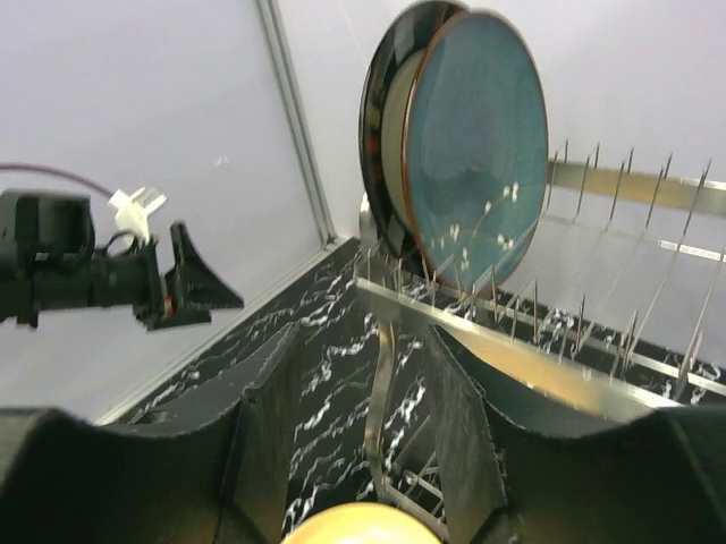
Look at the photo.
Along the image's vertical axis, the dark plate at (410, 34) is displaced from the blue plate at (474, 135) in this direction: up.
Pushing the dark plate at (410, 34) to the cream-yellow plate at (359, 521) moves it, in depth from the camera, farther
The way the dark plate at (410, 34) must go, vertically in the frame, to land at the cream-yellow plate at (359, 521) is down.
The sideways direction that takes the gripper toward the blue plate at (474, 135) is right.
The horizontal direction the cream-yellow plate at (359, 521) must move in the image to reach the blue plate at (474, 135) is right.
